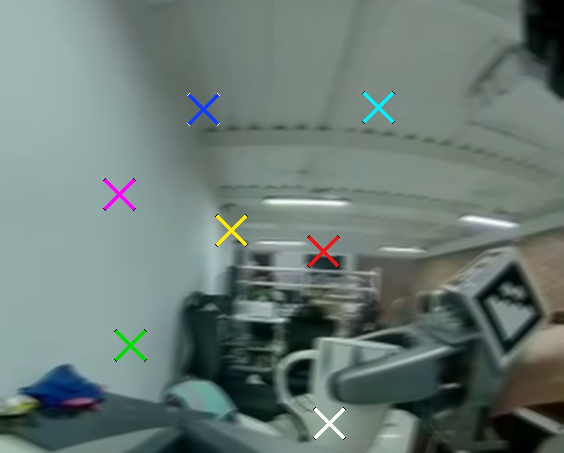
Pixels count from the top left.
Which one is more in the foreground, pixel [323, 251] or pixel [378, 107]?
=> pixel [378, 107]
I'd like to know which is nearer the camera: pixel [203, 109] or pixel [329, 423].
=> pixel [329, 423]
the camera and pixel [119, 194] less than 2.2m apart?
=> yes
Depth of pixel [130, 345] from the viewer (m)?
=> 1.03
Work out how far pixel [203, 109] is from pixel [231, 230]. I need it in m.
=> 2.65
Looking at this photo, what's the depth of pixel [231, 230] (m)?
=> 4.93
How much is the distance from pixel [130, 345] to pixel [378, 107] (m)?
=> 2.94
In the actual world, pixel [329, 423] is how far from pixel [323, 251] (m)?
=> 5.57
